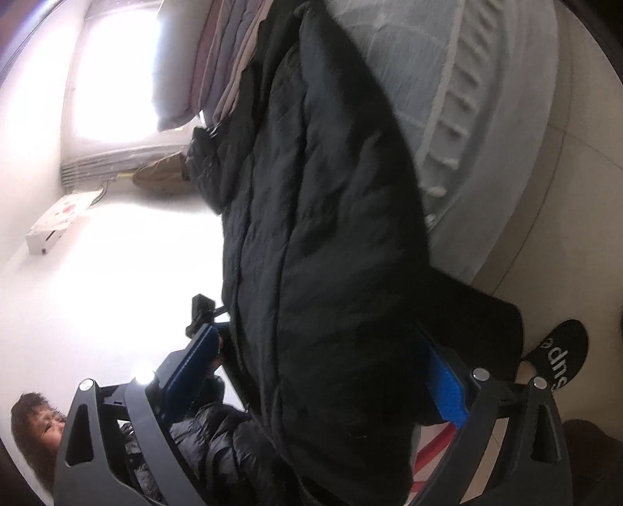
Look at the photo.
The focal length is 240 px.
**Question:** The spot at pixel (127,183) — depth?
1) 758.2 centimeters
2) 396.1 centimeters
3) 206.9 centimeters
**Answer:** 3) 206.9 centimeters

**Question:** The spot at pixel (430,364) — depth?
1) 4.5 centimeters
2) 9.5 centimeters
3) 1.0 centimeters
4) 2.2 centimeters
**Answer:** 2) 9.5 centimeters

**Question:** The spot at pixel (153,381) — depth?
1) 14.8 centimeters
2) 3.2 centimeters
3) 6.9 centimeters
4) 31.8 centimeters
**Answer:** 3) 6.9 centimeters

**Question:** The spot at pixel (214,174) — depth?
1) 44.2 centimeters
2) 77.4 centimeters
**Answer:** 2) 77.4 centimeters

